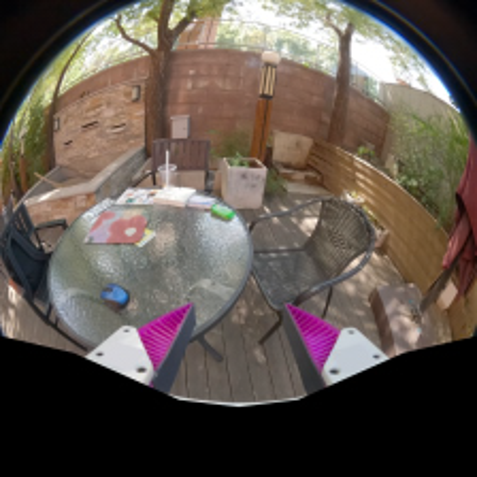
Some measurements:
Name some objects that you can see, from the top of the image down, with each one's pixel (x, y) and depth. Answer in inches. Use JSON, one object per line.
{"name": "wooden lamp post", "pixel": [265, 111], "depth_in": 76.4}
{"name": "stone block", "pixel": [288, 150], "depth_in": 132.4}
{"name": "black wicker chair", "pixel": [186, 154], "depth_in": 52.9}
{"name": "white square planter", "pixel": [241, 188], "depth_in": 79.4}
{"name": "open book", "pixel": [177, 196], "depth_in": 29.1}
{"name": "green object", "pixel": [222, 211], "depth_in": 27.7}
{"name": "red floral mouse pad", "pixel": [113, 226], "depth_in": 23.1}
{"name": "black wicker chair", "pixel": [337, 243], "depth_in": 36.4}
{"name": "blue computer mouse", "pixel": [111, 294], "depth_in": 14.0}

